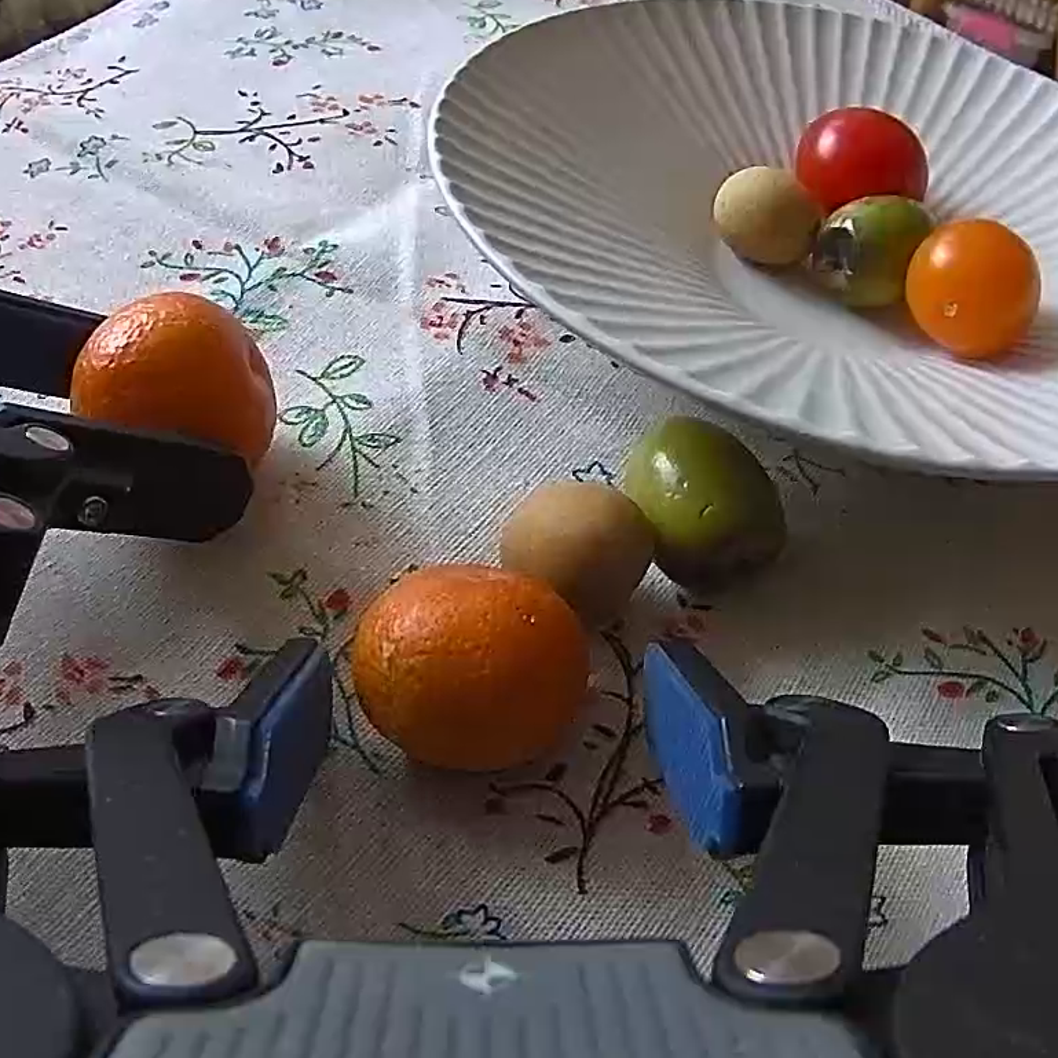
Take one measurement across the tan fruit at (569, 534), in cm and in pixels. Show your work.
Actual size ≈ 2.5 cm
Edges: (523, 501), (638, 585)
Apparent size = √((638 − 523)² + (585 − 501)²) = 142 px
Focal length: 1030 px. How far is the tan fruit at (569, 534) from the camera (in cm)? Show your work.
Depth = focal length × actual size / apparent size = 1030 × 2.5 / 142 = 18.1 cm
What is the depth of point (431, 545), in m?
0.193
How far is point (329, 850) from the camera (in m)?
0.147
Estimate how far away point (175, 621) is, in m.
0.177
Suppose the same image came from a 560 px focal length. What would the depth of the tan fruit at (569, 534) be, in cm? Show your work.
Depth = focal length × actual size / apparent size = 560 × 2.5 / 142 = 9.9 cm
